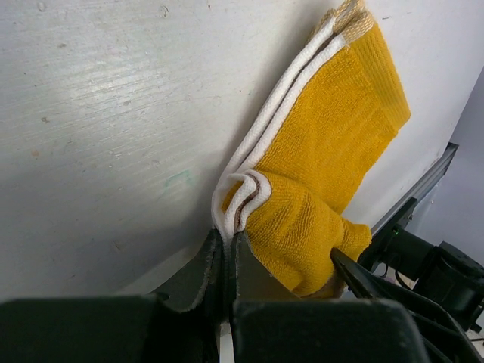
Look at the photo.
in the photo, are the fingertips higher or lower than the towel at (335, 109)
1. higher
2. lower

2.

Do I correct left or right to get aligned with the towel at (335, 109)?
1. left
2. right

2.

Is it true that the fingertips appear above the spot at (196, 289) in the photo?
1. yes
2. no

1.

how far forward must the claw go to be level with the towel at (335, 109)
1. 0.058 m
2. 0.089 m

1.

